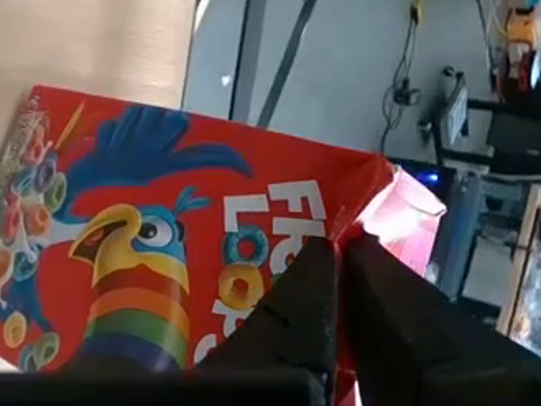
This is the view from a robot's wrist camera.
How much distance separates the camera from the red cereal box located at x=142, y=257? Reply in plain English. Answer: The image puts the red cereal box located at x=142, y=257 at a depth of 0.4ft.
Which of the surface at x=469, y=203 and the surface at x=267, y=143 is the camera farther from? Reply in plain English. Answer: As for the surface at x=469, y=203 and the surface at x=267, y=143, the farther away is the surface at x=469, y=203.
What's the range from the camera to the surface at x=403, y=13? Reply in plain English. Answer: The image puts the surface at x=403, y=13 at a depth of 9.5ft.
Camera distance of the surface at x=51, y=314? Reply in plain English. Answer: The distance from the camera to the surface at x=51, y=314 is 0.4ft.
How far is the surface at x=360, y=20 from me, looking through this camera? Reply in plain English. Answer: Relative to the camera, the surface at x=360, y=20 sits at a depth of 8.2ft.
